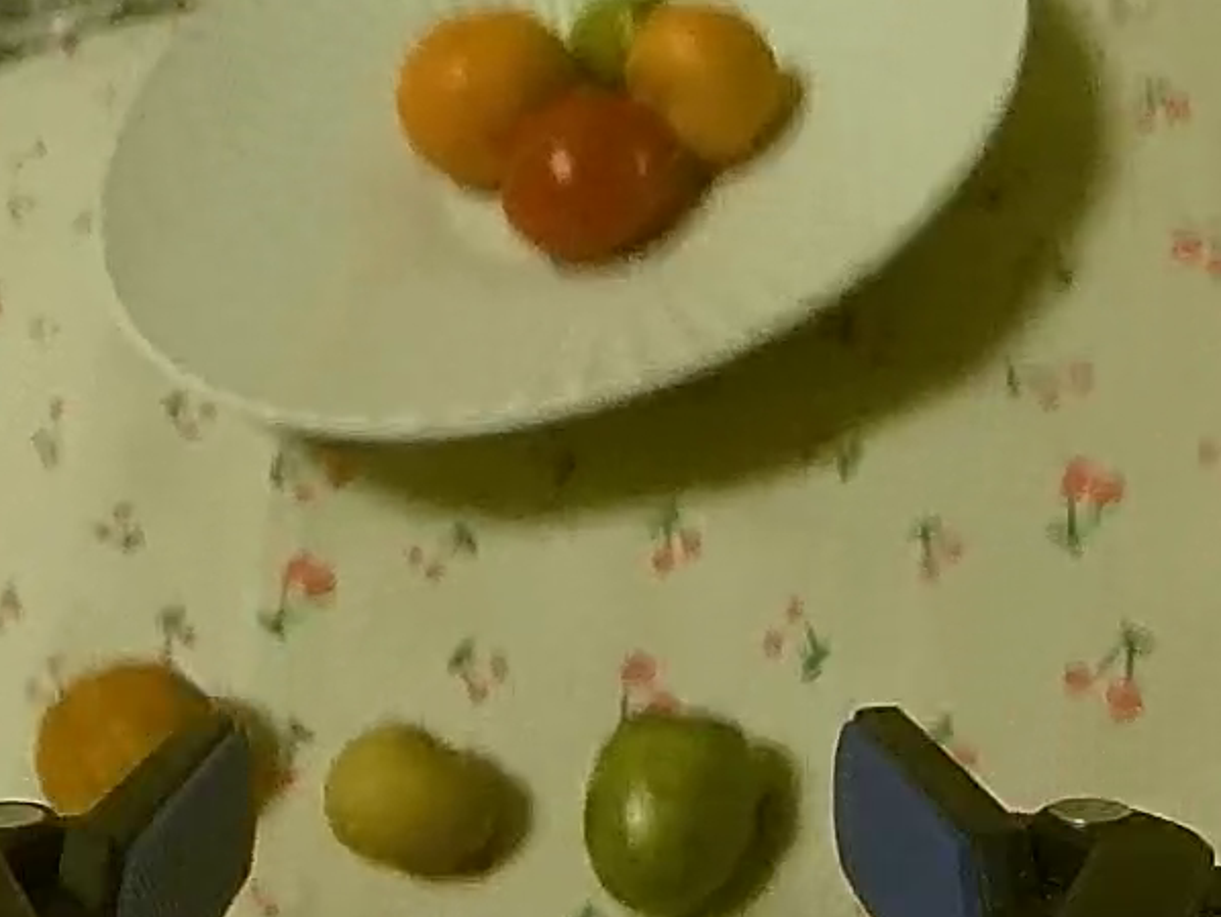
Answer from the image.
If the arm must approach the green fruit near (x=674, y=787) from the side without crossing over the orange near (x=482, y=68) in the image, should it come from the right or left?
Answer: right
Asked to hand over the right-hand one of the two as seen in the picture, which would you give, the green fruit near (x=674, y=787) or the orange near (x=482, y=68)?
Answer: the green fruit
Would a stick that only spans the distance from the camera to the orange near (x=482, y=68) be long enough to touch the green fruit near (x=674, y=787) from the camera?
Answer: yes
